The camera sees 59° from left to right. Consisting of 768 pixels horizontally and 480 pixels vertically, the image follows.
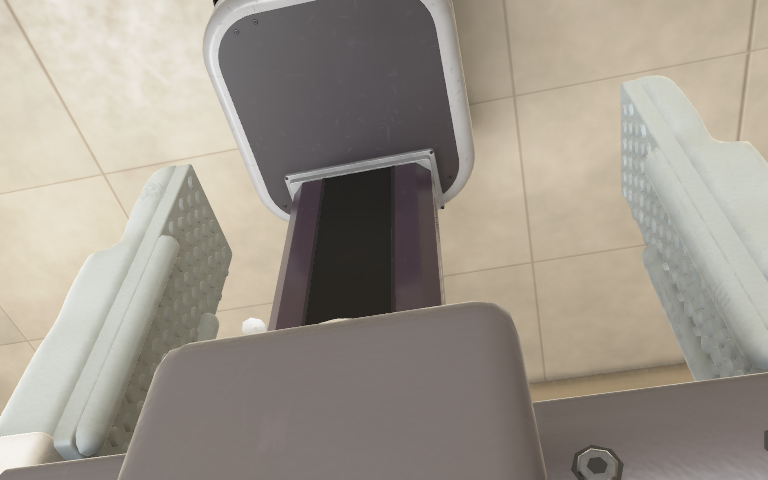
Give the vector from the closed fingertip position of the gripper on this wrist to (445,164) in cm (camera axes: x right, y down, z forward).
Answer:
(10.1, -11.6, 102.9)

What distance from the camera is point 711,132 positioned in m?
1.421

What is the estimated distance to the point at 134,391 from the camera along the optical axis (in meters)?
0.115

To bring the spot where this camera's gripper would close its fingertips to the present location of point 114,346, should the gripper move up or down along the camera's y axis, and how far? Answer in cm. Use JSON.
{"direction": "down", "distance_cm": 3.2}

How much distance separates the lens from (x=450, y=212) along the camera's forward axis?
1556 mm

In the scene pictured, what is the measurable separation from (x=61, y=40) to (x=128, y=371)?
139.2cm

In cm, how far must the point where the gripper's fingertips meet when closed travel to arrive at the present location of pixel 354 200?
95.6

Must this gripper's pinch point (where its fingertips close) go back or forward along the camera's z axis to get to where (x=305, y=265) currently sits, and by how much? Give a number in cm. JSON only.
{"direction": "forward", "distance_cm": 84.9}

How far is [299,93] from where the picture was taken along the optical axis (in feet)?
3.627

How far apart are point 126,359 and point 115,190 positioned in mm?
1529

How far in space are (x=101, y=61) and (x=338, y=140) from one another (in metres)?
0.539

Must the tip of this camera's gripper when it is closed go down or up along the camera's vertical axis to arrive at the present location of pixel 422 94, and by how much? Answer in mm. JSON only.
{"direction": "up", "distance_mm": 221}

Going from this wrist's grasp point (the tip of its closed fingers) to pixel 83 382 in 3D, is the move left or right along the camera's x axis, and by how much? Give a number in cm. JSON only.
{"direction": "left", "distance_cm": 5.2}

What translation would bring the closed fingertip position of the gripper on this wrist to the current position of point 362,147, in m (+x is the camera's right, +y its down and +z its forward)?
(-0.042, -0.143, 1.010)

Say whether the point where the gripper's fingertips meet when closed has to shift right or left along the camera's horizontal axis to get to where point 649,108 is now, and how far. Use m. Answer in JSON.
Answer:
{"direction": "right", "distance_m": 0.046}

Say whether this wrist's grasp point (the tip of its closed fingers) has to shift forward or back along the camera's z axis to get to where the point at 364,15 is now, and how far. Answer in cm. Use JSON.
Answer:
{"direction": "forward", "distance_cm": 86.7}

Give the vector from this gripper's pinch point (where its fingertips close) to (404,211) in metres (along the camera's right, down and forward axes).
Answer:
(0.026, -0.029, 0.901)

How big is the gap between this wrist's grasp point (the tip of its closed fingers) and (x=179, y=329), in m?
0.061

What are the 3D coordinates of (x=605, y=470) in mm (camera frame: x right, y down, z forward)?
(21, 22, 65)

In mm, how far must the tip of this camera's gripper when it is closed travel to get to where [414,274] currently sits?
785
